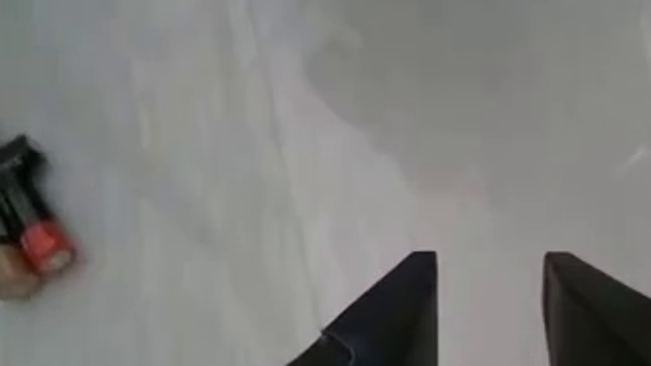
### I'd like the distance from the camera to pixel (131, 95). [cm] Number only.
29.7

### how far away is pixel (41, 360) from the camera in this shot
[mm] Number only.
250

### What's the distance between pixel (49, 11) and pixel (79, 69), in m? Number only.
0.047

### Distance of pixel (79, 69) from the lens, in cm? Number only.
31.3

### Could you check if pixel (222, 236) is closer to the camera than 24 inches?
Yes.

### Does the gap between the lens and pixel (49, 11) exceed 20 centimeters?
Yes.

